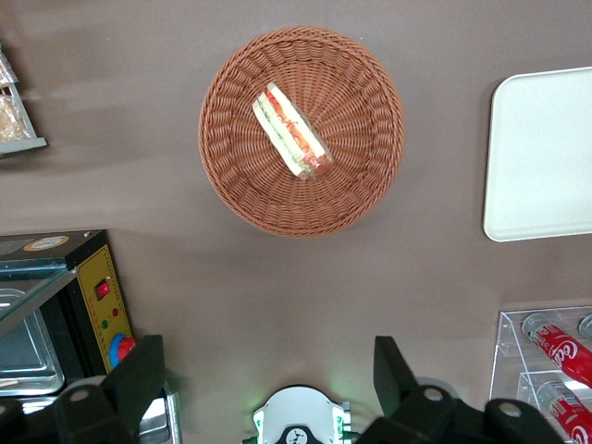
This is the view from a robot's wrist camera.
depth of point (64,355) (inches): 21.3
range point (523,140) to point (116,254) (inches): 27.7
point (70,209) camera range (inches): 23.7
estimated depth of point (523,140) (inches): 22.1
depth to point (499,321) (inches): 26.4
